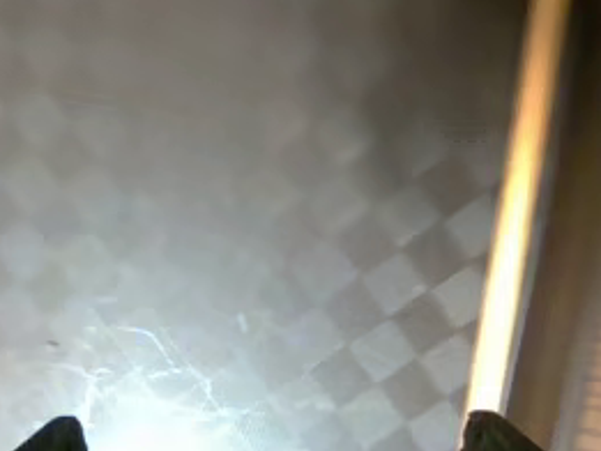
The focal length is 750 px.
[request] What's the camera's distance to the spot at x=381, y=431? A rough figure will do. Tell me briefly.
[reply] Depth: 19 cm.
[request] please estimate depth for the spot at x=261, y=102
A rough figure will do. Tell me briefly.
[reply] Around 19 cm.
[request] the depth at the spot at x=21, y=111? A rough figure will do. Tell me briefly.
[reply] It's 19 cm away.
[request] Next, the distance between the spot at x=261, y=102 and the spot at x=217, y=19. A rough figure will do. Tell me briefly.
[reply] About 2 cm.
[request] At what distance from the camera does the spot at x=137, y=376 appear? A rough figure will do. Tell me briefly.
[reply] Estimated at 20 cm.
